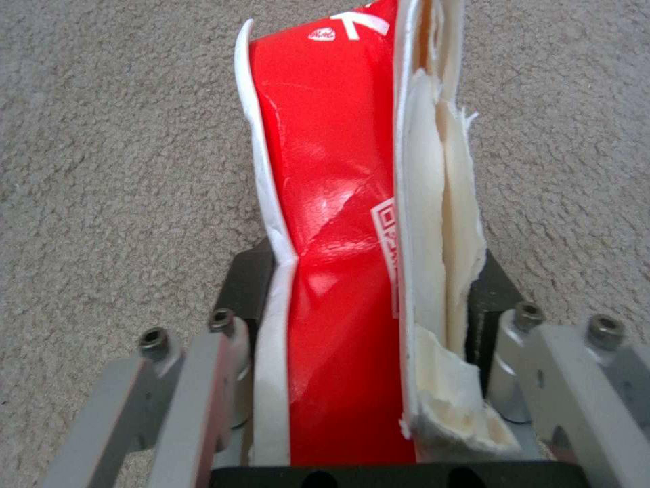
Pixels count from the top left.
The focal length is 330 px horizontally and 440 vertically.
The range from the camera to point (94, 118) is 13.6 cm.
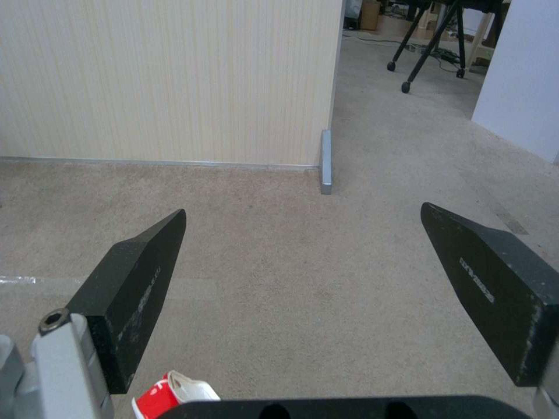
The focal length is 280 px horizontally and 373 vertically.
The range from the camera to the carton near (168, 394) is 45.8 cm.
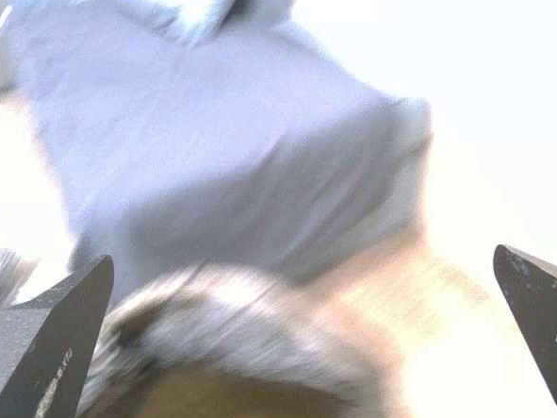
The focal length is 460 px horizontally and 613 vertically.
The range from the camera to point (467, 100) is 84.9 cm.
